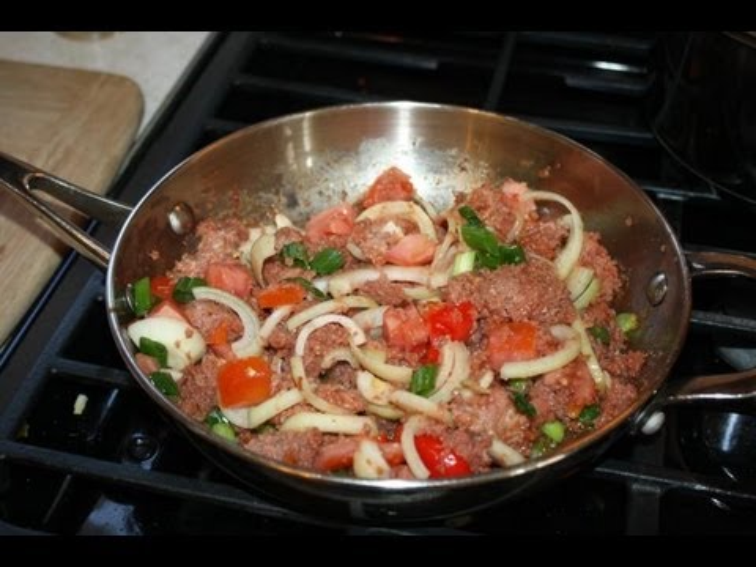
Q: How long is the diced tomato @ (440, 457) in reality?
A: 2.7 centimetres
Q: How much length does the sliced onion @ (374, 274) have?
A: 5.1 centimetres
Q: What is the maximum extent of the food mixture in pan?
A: 24.3 centimetres
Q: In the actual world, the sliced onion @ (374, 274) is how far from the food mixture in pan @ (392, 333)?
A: 4.3 centimetres
